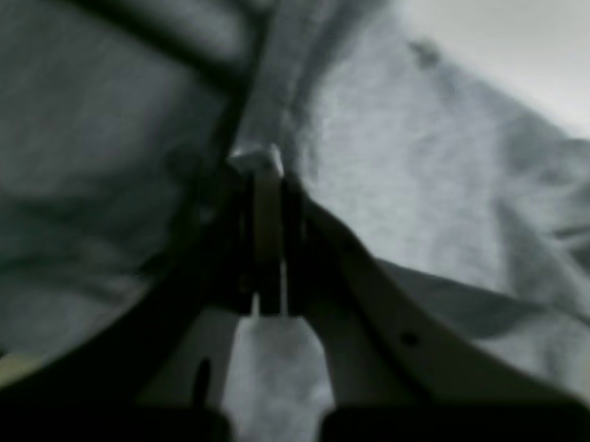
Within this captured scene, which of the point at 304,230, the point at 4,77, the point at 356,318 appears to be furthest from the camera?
the point at 4,77

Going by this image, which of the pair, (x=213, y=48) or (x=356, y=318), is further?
(x=213, y=48)

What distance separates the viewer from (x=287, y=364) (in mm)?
187

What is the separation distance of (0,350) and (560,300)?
307 millimetres

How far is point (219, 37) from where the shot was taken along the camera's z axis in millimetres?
164

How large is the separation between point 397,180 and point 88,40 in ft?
0.54

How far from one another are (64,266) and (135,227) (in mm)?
38

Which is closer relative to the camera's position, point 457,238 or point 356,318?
point 356,318

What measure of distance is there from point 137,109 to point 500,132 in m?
0.19

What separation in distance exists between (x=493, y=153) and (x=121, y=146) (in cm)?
20.0

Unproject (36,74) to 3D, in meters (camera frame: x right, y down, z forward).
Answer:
(-0.117, -0.066, 0.145)

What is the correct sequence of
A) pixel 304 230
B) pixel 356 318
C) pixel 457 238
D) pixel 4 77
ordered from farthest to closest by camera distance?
pixel 457 238 > pixel 4 77 > pixel 304 230 > pixel 356 318

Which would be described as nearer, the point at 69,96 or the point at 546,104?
the point at 69,96

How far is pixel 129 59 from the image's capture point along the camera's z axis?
0.507ft

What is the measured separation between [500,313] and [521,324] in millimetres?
16

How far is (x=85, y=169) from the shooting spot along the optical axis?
15.6 cm

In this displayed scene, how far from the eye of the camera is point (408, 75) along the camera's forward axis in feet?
0.58

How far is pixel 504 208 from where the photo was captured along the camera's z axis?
201 millimetres

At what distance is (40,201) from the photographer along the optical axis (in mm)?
153

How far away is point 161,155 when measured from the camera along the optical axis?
0.537 feet

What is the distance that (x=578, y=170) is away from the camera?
7.99 inches

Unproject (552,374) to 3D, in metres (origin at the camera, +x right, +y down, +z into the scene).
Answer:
(0.160, 0.096, 0.215)

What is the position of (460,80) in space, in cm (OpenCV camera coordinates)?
(9.0, -7.7, 18.8)
